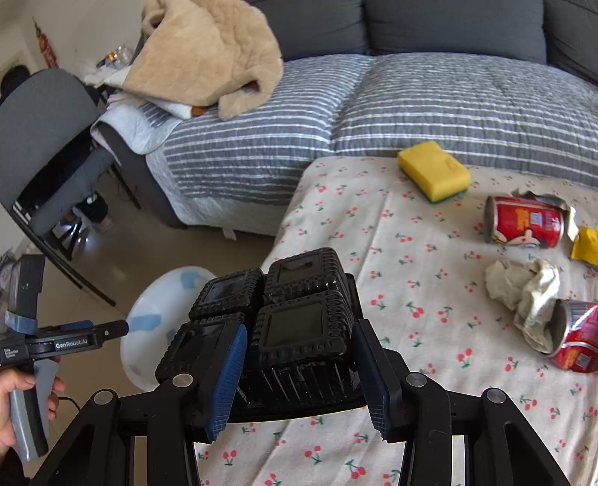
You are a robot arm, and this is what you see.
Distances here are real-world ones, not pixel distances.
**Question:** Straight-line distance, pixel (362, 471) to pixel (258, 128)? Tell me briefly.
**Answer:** Approximately 52 cm.

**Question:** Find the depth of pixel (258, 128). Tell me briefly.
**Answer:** 47 cm, roughly.

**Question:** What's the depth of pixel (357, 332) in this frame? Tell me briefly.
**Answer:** Estimated at 10 cm.

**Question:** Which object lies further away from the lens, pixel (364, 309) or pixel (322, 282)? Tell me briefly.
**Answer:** Looks like pixel (364, 309).

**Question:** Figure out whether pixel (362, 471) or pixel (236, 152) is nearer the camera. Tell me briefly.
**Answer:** Going with pixel (362, 471).

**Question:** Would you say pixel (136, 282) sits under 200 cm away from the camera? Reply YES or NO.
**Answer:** YES

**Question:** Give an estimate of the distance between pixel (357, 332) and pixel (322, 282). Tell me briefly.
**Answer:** roughly 4 cm

